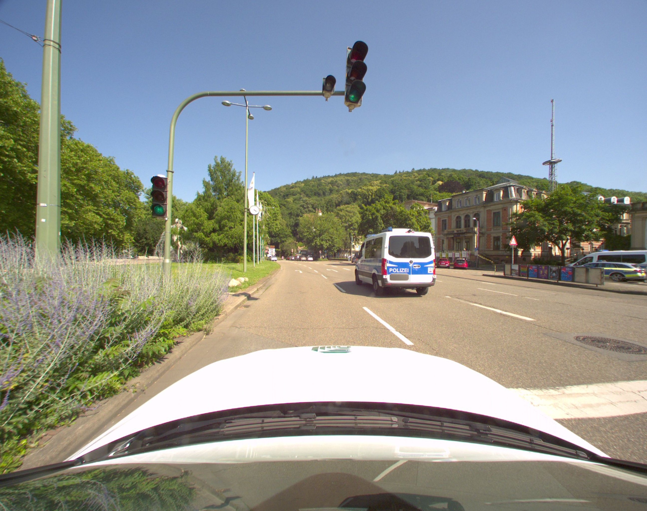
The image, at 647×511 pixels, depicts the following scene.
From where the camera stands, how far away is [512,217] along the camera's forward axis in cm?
3335

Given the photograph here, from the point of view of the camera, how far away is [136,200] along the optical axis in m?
44.0

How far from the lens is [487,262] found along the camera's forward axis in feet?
131

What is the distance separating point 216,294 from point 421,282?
6273 mm

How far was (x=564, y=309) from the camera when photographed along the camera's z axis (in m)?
7.01

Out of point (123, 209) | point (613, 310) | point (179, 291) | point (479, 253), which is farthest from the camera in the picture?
point (123, 209)

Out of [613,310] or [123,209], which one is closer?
[613,310]

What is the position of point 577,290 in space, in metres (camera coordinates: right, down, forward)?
(12.73, 1.83, 12.34)

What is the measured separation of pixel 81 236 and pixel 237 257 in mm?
17634

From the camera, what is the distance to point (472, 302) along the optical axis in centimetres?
759

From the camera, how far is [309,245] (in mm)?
71763

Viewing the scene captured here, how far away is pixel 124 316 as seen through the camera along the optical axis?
2.87m

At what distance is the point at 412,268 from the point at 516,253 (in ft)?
135

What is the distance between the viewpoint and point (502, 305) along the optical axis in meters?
7.28

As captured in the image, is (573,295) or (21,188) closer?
(573,295)

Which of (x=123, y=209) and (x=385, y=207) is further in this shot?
(x=123, y=209)

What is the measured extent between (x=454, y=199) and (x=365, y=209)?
79.4ft

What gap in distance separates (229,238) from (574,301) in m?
38.4

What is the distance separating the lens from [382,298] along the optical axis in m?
8.39

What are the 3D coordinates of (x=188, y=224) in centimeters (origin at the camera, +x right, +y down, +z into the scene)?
(-2140, -451, 3699)

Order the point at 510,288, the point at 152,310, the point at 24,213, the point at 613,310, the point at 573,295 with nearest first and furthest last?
the point at 152,310, the point at 613,310, the point at 573,295, the point at 510,288, the point at 24,213

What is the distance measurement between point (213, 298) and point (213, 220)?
32365 mm

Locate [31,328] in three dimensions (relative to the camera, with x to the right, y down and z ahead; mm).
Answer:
(-2515, 626, 2052)
